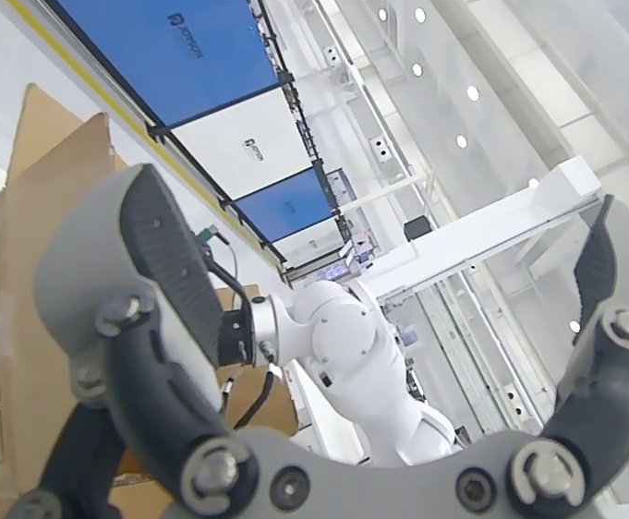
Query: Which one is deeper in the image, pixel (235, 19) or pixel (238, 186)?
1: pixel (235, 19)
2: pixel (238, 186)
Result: 2
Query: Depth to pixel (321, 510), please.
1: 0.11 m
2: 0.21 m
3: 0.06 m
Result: 3
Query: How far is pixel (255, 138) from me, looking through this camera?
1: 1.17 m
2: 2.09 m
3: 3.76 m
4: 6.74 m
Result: 3
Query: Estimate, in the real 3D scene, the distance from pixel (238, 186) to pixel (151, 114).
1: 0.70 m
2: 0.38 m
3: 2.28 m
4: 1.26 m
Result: 4
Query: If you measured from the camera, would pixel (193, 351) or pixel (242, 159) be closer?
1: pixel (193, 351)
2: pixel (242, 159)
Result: 1
